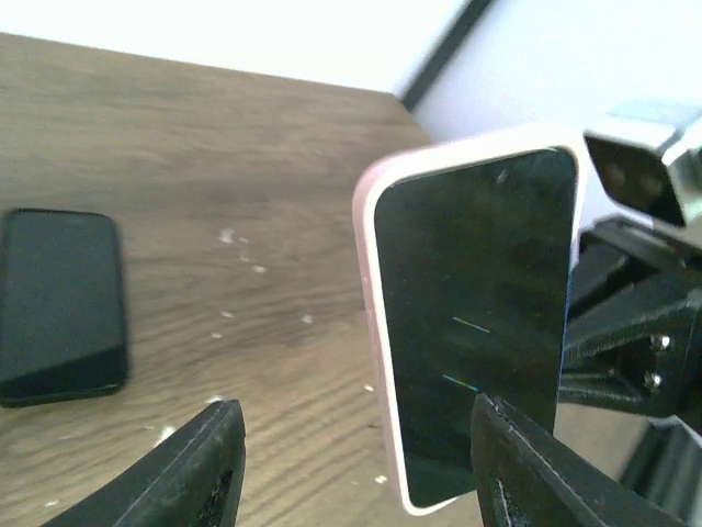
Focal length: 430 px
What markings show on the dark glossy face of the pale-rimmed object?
two short, thin coloured lines

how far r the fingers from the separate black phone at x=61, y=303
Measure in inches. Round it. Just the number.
11

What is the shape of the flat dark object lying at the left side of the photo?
rectangle with rounded corners

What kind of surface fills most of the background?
a brown wood-grain surface

